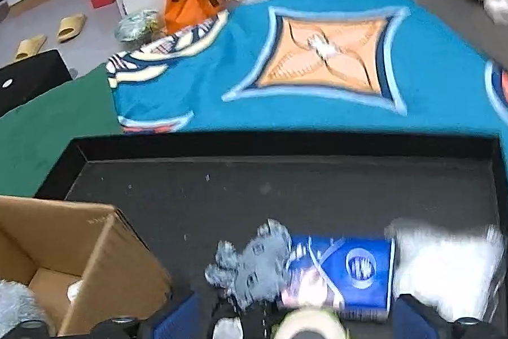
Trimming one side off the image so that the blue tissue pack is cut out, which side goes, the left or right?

right

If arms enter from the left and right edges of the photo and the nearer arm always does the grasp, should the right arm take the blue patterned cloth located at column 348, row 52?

yes

